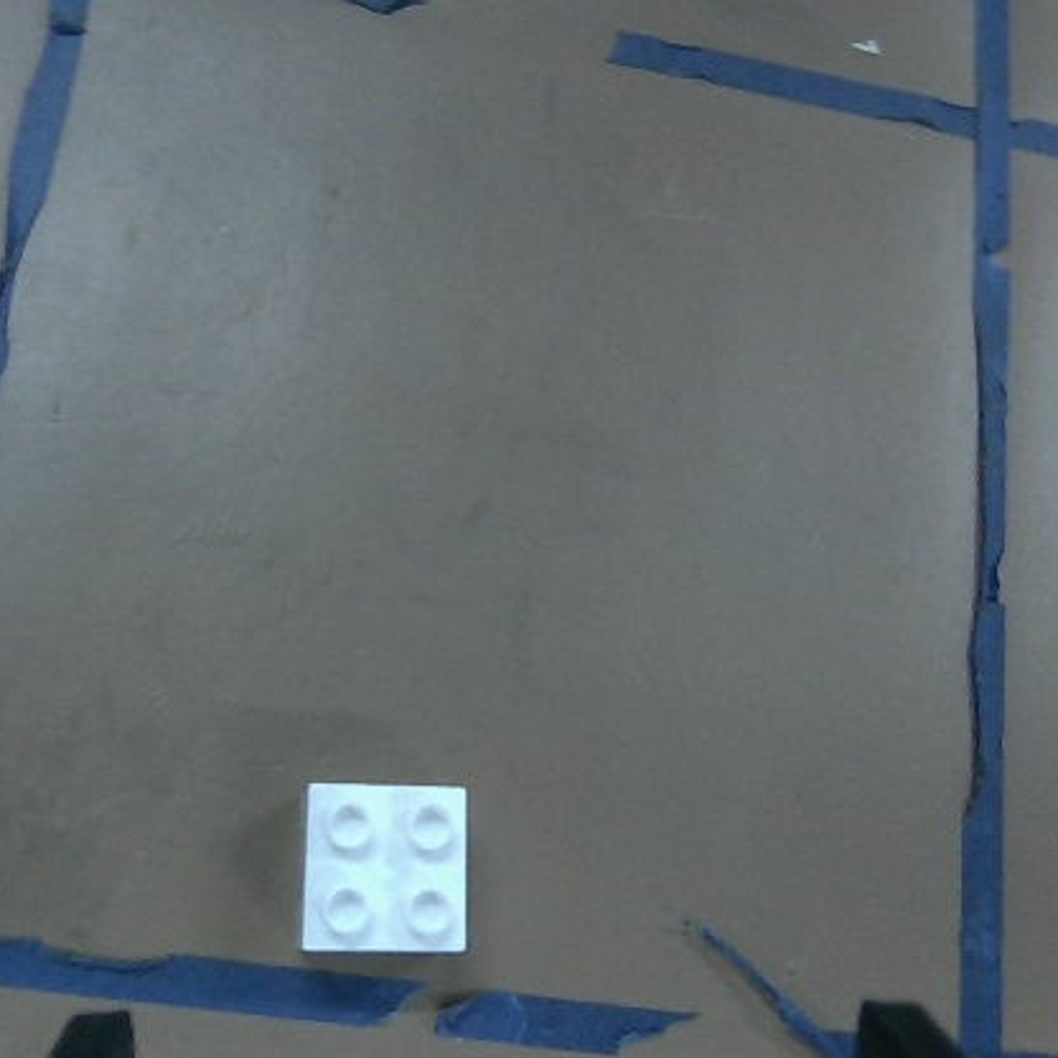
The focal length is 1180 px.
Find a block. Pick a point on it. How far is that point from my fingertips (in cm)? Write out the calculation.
Where the fingertips would meet: pixel (488, 1036), depth: about 16.0 cm
Block: pixel (387, 845), depth: about 23.1 cm
Forward = object depth - fingertip depth = 23.1 - 16.0 = 7.1 cm
Right of the fingertips: about -1.5 cm
Down from the fingertips: about -1.2 cm
Distance = sqrt(forward^2 + right^2 + down^2) = sqrt(7.1^2 + (-1.5)^2 + (-1.2)^2) = 7.4 cm
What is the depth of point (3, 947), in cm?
23.7
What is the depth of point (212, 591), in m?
0.259
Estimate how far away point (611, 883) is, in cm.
25.6
